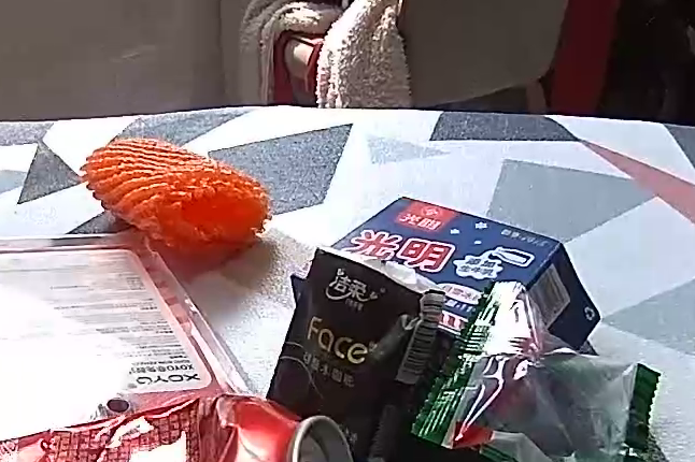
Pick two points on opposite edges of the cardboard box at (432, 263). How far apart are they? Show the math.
Physical size ≈ 11.2 cm
Opposite edges: (338, 240), (593, 304)
Apparent size = √((593 - 338)² + (304 - 240)²) = 263 px
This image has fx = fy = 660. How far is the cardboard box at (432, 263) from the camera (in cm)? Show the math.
Distance = focal length · physical size / apparent size = 660 · 11.2 / 263 = 28.1 cm
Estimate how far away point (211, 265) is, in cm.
35.2
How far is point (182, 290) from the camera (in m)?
0.331
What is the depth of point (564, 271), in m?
0.251
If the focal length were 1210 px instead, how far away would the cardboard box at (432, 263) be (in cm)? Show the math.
Distance = focal length · physical size / apparent size = 1210 · 11.2 / 263 = 51.5 cm
